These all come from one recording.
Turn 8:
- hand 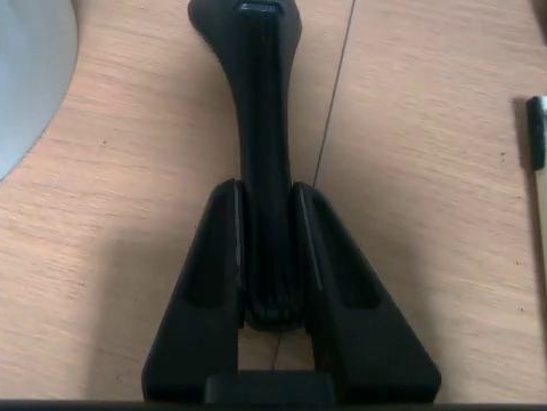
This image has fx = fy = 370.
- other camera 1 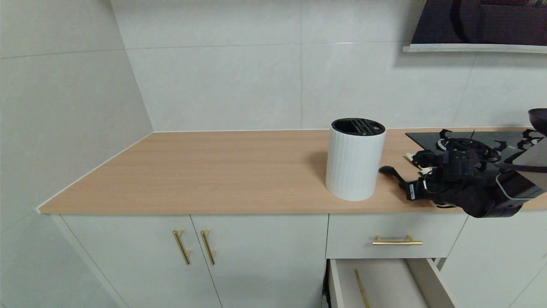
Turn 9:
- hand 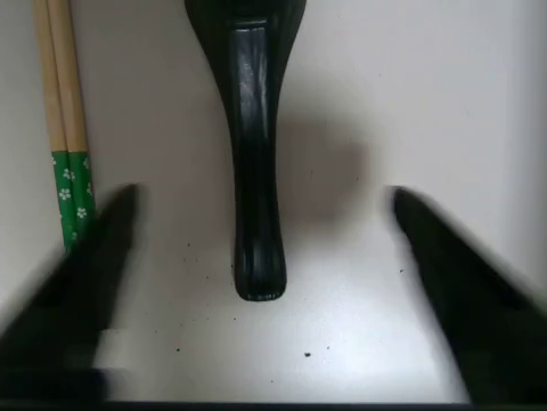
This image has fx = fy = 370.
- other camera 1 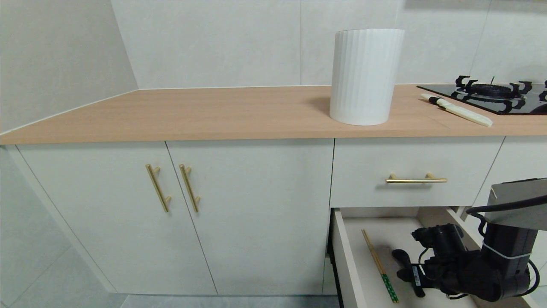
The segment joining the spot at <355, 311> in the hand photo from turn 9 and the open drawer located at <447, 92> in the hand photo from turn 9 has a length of 0.106 m.
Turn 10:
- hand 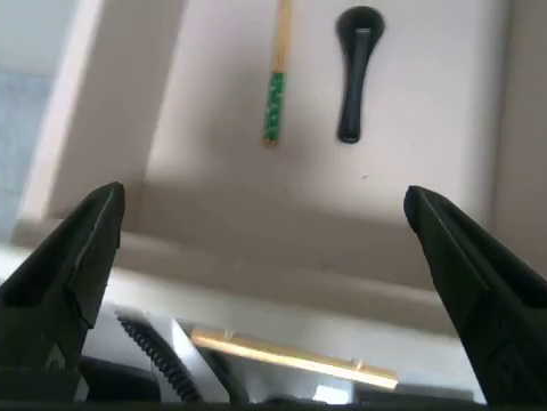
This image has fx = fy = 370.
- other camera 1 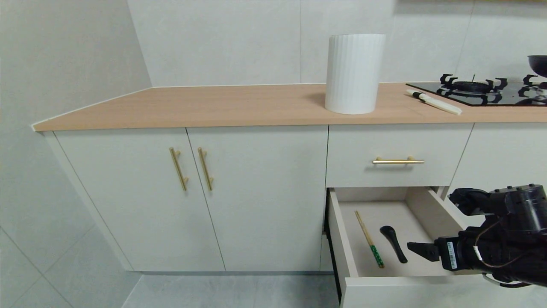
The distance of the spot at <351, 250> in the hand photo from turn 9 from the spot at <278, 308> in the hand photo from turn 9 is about 0.043 m.
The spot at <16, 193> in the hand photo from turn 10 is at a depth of 0.796 m.
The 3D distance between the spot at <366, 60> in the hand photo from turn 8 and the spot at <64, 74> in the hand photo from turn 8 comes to 0.142 m.
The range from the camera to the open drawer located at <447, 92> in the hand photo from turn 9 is 0.169 m.
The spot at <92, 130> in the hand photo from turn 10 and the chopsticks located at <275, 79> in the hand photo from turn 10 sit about 0.198 m from each other.
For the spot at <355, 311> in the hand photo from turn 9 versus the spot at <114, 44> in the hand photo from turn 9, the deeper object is the spot at <355, 311> in the hand photo from turn 9.
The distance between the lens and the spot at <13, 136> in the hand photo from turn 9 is 0.156 m.
